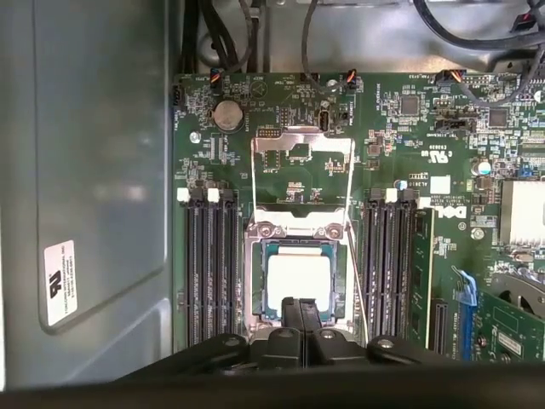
Q: The spot at pixel column 7, row 171 or the spot at pixel column 278, row 31: which one is nearer the camera? Answer in a sentence.
A: When the spot at pixel column 7, row 171 and the spot at pixel column 278, row 31 are compared by distance to the camera, the closer is the spot at pixel column 7, row 171.
Q: Seen from the camera, which is farther off, the spot at pixel column 187, row 312 or the spot at pixel column 89, row 48? Answer in a sentence.
A: For the spot at pixel column 187, row 312 versus the spot at pixel column 89, row 48, the deeper object is the spot at pixel column 187, row 312.
Q: camera distance: the spot at pixel column 285, row 60 less than the spot at pixel column 508, row 357? Answer yes or no.
A: No.
Q: 19 inches — is the spot at pixel column 283, row 228 closer than that to the camera? Answer yes or no.
A: Yes.
